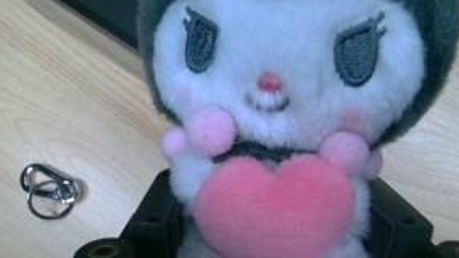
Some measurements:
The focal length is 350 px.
Judging by the image, how wide do you think the metal clip at (60, 189) is?
Answer: 46 mm
Depth reading at the small plush doll at (297, 71)?
Answer: 67 mm
